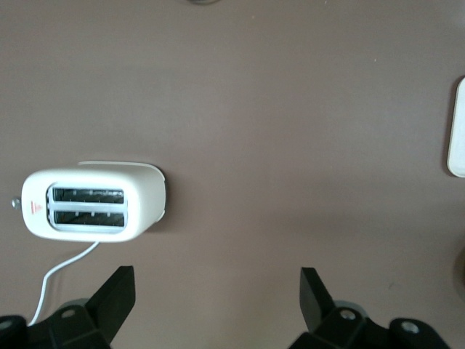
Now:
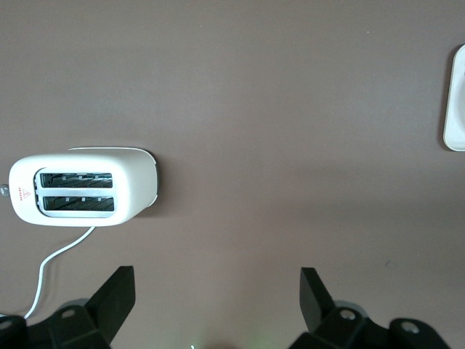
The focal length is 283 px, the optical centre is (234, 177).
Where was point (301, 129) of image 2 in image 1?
[308, 150]
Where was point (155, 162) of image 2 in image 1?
[164, 178]
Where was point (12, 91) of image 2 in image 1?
[28, 105]
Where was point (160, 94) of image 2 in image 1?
[172, 113]
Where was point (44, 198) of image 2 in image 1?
[55, 212]
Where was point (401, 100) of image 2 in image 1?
[406, 126]
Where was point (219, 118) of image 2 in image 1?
[228, 138]
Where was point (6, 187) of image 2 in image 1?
[18, 200]
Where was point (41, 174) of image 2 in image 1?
[54, 189]
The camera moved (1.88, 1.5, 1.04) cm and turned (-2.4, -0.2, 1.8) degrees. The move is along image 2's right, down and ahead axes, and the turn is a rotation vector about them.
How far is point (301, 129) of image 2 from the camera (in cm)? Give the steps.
Same point in image 1: (308, 150)
Lens distortion: small
Without the rotation = (308, 150) rotated by (2.4, 0.2, -1.8) degrees = (308, 136)
Disparity in x = 308 - 301 = 7 px, too small to triangulate
Depth: about 61.3 cm
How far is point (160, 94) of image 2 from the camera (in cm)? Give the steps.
Same point in image 1: (172, 113)
Lens distortion: small
Without the rotation = (172, 113) rotated by (2.4, 0.2, -1.8) degrees = (170, 102)
Disparity in x = 170 - 160 = 10 px
Pixels from centre = 170 - 234 = -64 px
Depth = (focal length * move right - pixels from centre * move ahead) / disparity = (283 * 1.88 - (-64) * 1.04) / 10 = (532.04 - (-66.56)) / 10 = 598.6 / 10 = 59.9 cm
